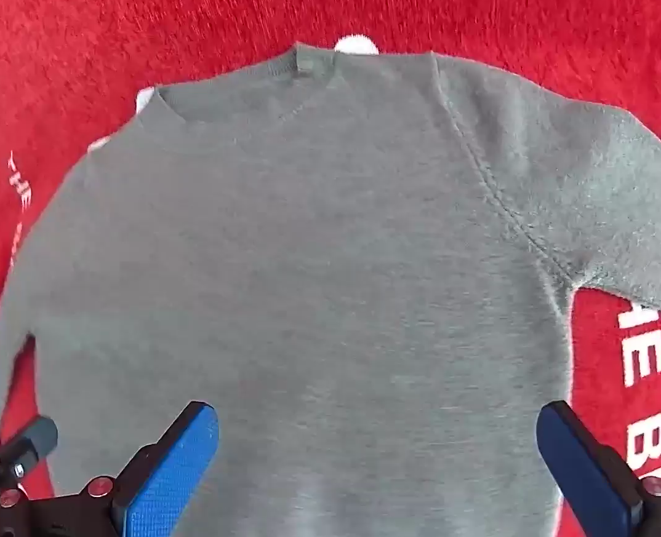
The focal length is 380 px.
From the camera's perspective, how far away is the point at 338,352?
0.680ft

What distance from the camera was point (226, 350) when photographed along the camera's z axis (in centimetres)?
22.8

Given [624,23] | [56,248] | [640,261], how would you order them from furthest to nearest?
[56,248], [624,23], [640,261]

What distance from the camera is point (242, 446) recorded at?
0.206 metres

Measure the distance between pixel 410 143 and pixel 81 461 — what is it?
0.366 m

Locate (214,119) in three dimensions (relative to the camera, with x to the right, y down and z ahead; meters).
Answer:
(-0.103, -0.129, 0.301)

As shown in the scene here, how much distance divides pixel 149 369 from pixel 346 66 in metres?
0.270

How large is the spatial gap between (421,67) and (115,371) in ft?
1.068

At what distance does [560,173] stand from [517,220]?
46mm

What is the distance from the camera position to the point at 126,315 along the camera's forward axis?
0.860 ft

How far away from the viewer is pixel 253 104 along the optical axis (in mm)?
291

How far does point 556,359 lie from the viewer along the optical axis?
0.169 metres

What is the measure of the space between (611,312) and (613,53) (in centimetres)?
23.4

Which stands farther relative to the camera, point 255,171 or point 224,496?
point 255,171

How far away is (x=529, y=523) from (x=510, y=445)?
0.052 meters

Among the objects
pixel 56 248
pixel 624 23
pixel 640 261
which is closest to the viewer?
pixel 640 261

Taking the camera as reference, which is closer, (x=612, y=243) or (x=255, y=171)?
(x=612, y=243)

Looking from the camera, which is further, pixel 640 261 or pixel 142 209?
pixel 142 209

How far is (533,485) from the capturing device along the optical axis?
0.515ft

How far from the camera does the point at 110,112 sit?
33.7 cm

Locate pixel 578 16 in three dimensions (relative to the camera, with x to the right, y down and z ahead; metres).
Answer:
(0.198, -0.221, 0.216)

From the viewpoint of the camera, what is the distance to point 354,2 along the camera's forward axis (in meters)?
0.251

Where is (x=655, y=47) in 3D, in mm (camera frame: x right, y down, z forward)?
(282, -213, 203)
